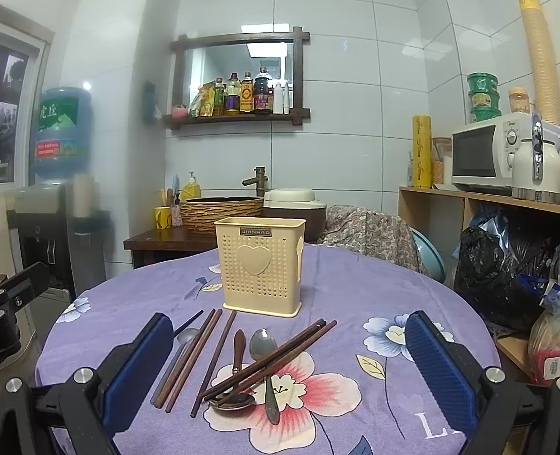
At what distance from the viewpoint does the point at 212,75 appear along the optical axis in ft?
4.648

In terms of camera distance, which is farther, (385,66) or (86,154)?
(385,66)

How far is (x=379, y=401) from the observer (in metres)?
0.252

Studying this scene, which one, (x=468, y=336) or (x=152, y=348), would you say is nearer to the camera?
(x=152, y=348)

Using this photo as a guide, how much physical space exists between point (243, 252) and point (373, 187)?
119.2cm

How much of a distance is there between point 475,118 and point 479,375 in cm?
123.7

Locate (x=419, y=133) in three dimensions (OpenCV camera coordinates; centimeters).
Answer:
(67.0, -45.7, 122.2)

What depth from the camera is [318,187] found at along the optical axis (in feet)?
4.895

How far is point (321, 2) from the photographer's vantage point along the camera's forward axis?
1.309m

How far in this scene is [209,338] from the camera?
1.286 feet

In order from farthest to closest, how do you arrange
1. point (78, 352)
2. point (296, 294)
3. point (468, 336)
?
1. point (296, 294)
2. point (468, 336)
3. point (78, 352)

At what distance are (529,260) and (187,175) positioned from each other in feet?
5.067

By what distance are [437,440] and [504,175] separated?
86.3 centimetres

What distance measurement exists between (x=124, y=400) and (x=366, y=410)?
259mm

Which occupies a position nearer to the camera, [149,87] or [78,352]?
[78,352]

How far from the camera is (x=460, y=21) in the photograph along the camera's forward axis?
0.956 metres

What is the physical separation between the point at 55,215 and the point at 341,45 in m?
1.615

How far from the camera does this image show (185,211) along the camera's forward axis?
112.4 centimetres

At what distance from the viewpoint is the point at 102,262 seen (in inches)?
45.17

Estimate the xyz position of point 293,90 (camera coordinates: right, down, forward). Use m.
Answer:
(0.067, -0.718, 1.389)

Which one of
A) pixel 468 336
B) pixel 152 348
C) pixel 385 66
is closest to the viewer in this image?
pixel 152 348

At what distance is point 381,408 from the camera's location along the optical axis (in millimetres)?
242

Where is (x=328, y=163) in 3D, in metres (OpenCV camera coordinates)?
(0.254, -0.338, 1.470)
